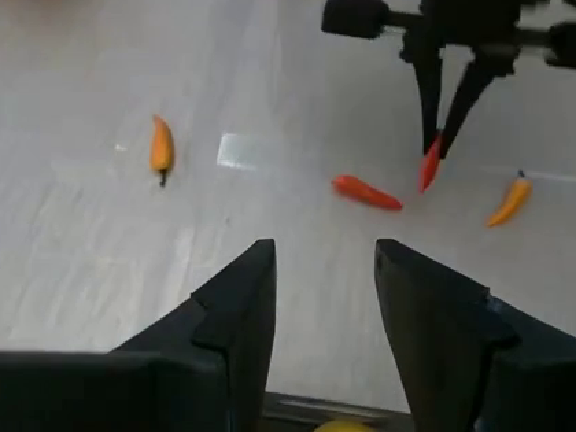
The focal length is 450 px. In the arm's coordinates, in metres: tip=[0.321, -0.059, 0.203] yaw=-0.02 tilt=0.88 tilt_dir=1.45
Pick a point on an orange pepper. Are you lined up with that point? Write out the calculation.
Orange pepper: pixel (510, 199)
Spot straight below the gripper: (265, 378)
Error right in the image ≈ 0.190 m
Error up in the image ≈ 0.131 m
Image right, in the arm's axes = (cos(yaw), sin(yaw)) = (cos(-0.02), sin(-0.02)) = (1.000, -0.020)
Image up, in the arm's axes = (-sin(yaw), cos(yaw)) = (0.020, 1.000)
Move = error right × image right + error up × image up = 0.190 × (1.000, -0.020) + 0.131 × (0.020, 1.000) = (0.193, 0.127) m
Target = tip + move = (0.321, -0.059) + (0.193, 0.127) = (0.514, 0.068) m
Distance to move = √(0.193² + 0.127²) = 0.231 m
Lined up (within 0.02 m)? 0.231 ≥ 0.02, so no
